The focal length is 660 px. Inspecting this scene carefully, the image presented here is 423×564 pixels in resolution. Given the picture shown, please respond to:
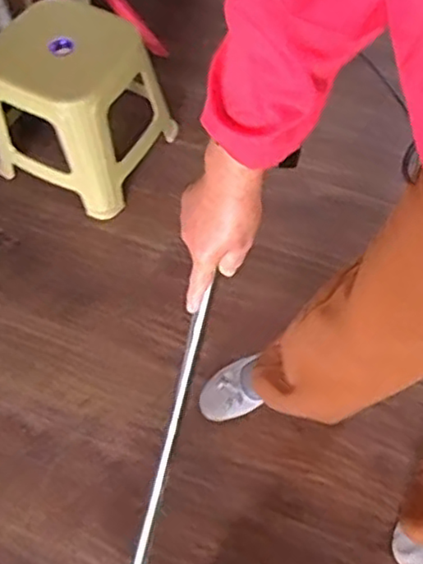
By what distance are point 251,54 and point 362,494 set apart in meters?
0.849

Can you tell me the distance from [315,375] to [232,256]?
0.416m

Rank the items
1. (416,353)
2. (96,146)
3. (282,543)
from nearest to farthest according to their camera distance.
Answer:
1. (416,353)
2. (282,543)
3. (96,146)

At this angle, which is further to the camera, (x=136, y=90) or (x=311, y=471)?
(x=136, y=90)

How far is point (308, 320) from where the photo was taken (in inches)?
35.77

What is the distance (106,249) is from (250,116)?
860 mm

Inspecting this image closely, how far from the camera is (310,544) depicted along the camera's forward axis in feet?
3.502

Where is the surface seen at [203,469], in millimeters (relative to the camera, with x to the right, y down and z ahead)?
(-11, 301, 1107)

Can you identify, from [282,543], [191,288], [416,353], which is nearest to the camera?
[191,288]

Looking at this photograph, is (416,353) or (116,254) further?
(116,254)

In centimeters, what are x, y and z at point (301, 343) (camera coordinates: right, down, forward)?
(13.0, 8.7, 94.8)

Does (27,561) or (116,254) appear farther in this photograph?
(116,254)

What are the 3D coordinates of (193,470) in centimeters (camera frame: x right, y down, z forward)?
(-2.7, 30.2, 110.2)

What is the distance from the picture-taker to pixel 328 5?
1.269 feet

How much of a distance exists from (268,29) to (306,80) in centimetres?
4.9

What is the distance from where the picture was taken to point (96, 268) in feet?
4.244

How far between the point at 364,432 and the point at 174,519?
0.346m

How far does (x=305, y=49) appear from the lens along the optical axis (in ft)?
1.463

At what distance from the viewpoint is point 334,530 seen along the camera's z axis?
3.530 feet

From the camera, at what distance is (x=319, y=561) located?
1056 mm

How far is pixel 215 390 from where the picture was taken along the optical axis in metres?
1.122

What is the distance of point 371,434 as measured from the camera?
1142 mm

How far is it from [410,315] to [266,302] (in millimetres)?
579
